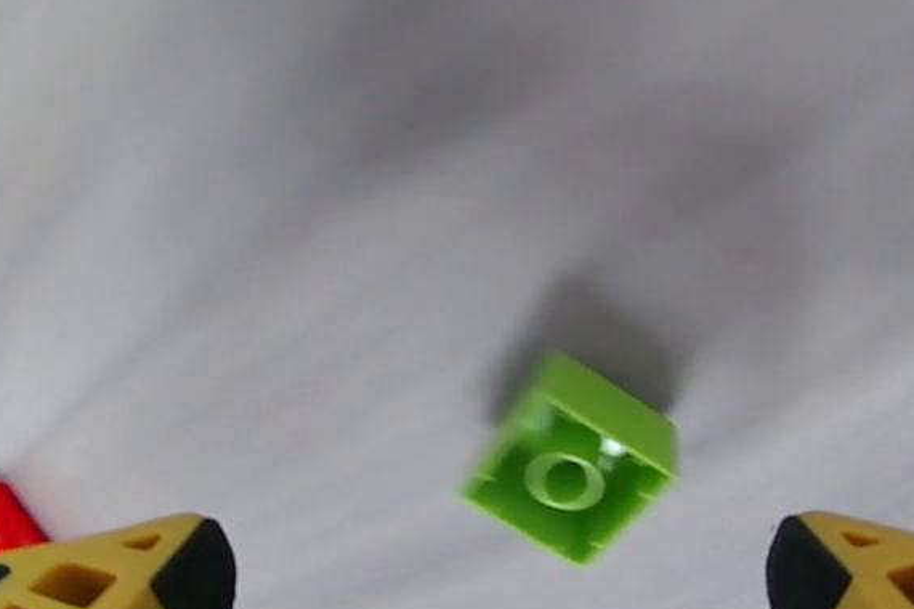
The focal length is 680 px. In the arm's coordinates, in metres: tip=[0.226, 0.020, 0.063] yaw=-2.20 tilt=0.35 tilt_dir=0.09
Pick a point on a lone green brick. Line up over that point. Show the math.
Lone green brick: at (573, 478)
Going straight down, the gripper lands at: (567, 449)
Gap right in the picture ~ 0.001 m
Gap up in the picture ~ -0.008 m
Picture right, in the arm's axes = (cos(yaw), sin(yaw)) = (cos(-2.20), sin(-2.20)) = (-0.589, -0.808)
Picture up, in the arm's axes = (-sin(yaw), cos(yaw)) = (0.808, -0.589)
Move = gap right * picture right + gap up * picture up = 0.001 * (-0.589, -0.808) + (-0.008) * (0.808, -0.589) = (-0.007, 0.004) m
New position = tip + move = (0.226, 0.020) + (-0.007, 0.004) = (0.219, 0.024) m
Distance to move = sqrt((-0.007)**2 + 0.004**2) = 0.008 m
Lined up already (within 0.02 m)? 0.008 < 0.02, so yes
